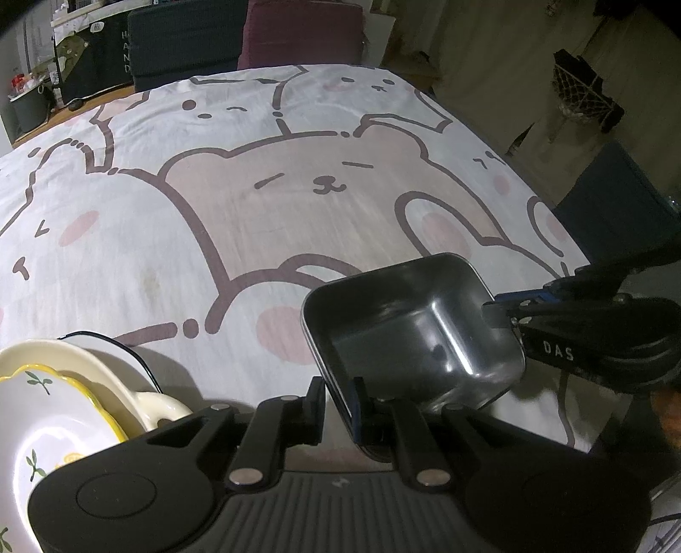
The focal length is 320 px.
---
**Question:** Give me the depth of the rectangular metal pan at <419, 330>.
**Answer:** 8.9 in

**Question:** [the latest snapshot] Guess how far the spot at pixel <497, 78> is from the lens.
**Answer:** 70.1 in

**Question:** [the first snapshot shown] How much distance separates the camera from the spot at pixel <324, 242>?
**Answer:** 10.6 in

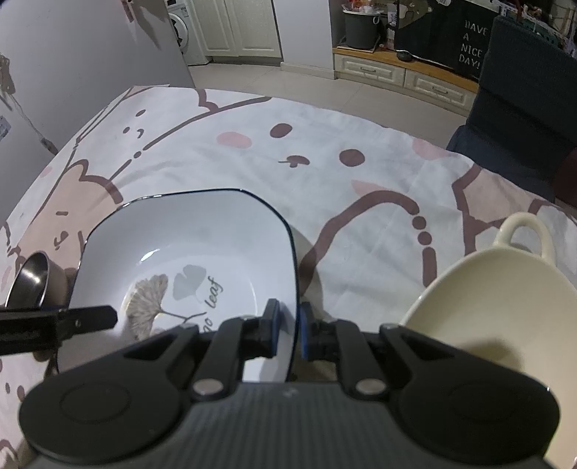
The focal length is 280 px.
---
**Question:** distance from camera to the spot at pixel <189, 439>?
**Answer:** 1.5 in

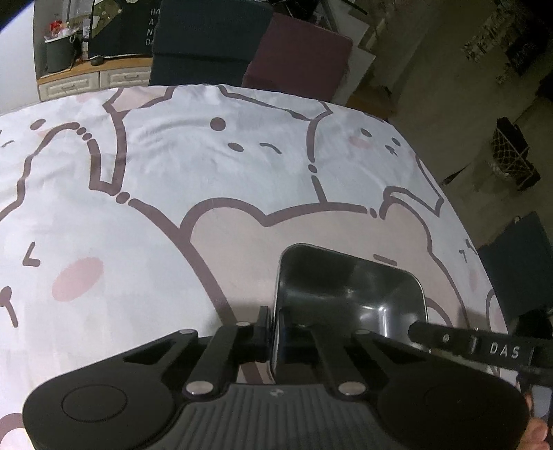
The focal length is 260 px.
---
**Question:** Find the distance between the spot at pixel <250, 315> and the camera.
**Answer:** 7.8 in

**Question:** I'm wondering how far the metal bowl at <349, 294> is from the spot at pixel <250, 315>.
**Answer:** 3.4 in

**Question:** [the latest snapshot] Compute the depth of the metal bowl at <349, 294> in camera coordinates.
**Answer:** 8.5 in

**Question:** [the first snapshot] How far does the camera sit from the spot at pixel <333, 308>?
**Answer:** 7.8 in

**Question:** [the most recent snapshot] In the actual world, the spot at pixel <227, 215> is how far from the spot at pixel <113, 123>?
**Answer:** 7.8 in

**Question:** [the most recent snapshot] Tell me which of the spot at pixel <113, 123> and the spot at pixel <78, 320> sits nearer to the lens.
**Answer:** The spot at pixel <78, 320>

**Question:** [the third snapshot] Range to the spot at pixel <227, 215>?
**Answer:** 9.3 in

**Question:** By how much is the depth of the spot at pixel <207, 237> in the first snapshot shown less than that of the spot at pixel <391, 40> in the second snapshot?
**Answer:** 45.7 in

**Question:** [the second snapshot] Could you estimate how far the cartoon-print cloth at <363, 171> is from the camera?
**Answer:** 11.1 in

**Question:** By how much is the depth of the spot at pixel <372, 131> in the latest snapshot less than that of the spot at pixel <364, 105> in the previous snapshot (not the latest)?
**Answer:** 43.8 in

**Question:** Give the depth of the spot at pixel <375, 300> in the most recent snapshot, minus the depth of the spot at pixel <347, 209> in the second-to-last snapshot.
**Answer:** -1.6 in

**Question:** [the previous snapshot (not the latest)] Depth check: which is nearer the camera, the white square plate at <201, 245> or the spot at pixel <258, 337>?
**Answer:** The spot at pixel <258, 337>

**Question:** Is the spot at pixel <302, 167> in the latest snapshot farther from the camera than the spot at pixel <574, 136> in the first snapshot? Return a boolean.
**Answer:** False

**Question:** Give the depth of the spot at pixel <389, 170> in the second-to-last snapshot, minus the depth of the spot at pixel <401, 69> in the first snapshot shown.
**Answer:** -71.0 in

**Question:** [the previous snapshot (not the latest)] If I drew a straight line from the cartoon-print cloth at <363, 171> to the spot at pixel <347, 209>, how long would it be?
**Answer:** 2.1 in

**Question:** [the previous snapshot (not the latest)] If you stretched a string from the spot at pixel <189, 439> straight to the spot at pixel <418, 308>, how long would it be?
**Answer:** 5.7 in

